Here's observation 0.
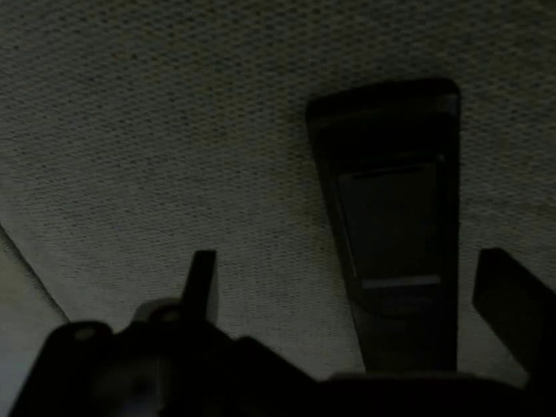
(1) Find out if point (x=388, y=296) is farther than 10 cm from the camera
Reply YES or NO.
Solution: YES
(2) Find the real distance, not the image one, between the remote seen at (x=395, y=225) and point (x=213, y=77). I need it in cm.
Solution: 9.2
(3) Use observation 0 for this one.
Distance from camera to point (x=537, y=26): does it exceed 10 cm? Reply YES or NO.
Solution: YES
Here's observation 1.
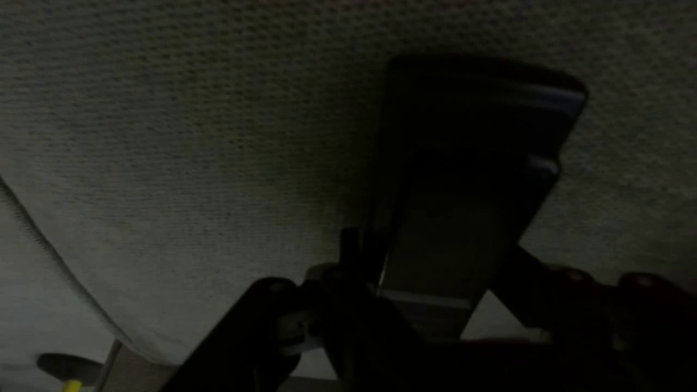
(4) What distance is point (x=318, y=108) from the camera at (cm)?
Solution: 13.4
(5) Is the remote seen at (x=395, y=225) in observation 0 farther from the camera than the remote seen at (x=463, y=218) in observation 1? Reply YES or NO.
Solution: YES
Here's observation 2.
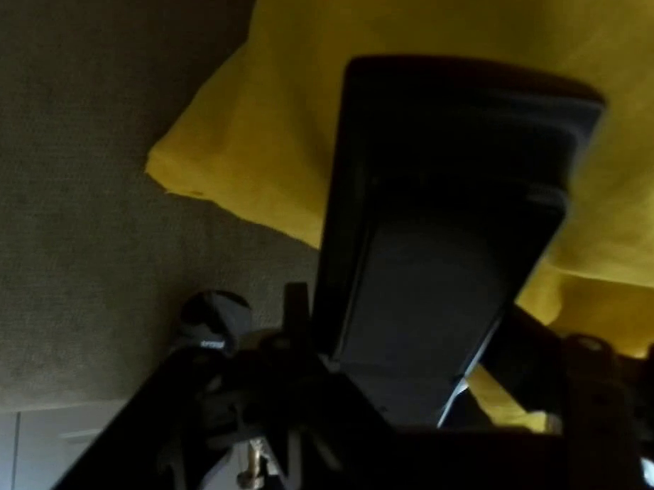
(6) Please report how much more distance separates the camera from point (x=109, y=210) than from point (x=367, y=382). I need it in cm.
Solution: 14.3
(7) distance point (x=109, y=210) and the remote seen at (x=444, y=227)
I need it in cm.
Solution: 24.4
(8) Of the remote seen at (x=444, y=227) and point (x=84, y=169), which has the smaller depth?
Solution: remote seen at (x=444, y=227)
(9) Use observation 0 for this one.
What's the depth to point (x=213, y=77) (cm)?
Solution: 17.2
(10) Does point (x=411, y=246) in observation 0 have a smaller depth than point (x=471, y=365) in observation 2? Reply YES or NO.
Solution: NO
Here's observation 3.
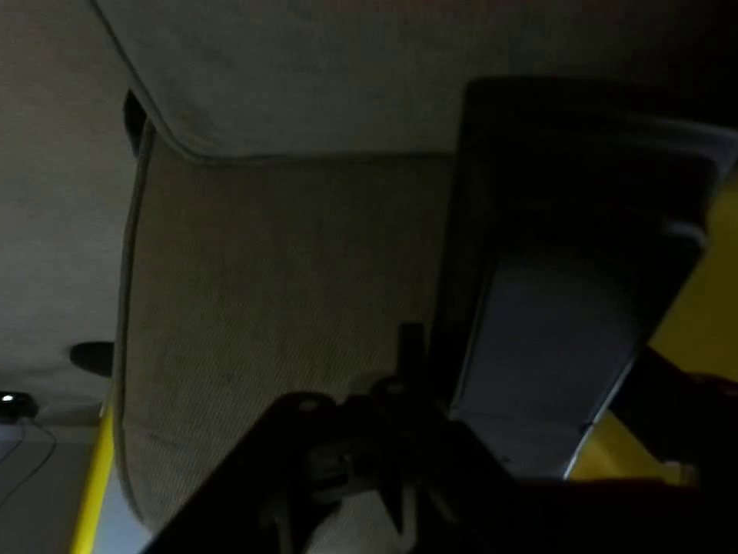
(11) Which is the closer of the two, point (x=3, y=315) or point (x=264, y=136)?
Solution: point (x=264, y=136)
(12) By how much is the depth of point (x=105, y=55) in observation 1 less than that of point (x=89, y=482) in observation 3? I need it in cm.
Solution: 160.6
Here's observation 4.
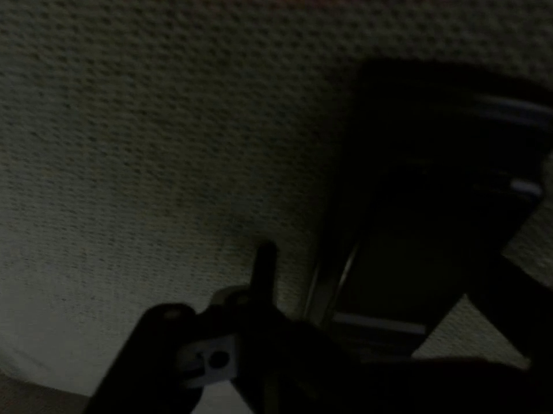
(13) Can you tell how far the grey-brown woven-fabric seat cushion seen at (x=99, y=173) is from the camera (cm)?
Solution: 14.5
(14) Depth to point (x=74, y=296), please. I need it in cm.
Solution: 21.1
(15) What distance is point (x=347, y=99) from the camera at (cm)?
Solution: 11.0
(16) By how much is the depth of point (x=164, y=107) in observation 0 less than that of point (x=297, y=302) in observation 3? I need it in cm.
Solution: 23.1
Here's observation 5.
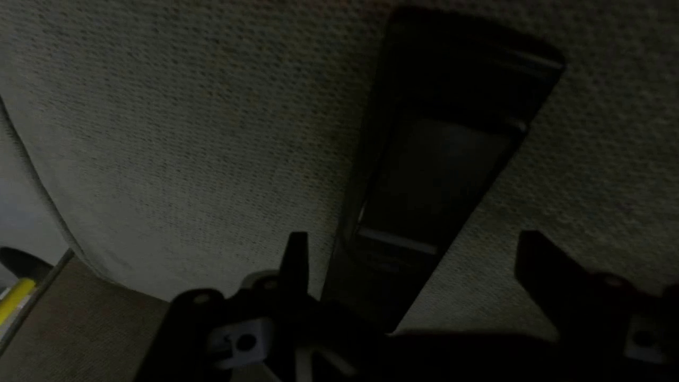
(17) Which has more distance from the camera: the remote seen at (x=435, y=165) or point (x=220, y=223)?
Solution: point (x=220, y=223)
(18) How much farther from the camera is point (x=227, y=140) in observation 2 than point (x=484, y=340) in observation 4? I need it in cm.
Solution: 6.0
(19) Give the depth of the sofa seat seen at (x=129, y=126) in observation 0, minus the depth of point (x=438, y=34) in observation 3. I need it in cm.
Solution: -12.3
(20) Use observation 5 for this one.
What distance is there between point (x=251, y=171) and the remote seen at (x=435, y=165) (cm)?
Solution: 9.1
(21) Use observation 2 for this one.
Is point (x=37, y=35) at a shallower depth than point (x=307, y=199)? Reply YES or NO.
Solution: NO
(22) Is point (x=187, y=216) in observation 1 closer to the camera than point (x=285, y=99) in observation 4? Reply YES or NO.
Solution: NO
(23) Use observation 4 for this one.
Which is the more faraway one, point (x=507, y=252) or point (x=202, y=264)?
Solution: point (x=202, y=264)
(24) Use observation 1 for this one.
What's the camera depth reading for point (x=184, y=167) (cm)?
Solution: 16.0
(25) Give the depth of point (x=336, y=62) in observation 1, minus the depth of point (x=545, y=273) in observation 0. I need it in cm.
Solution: -11.0
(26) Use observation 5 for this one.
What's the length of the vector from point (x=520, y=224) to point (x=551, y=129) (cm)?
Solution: 5.1
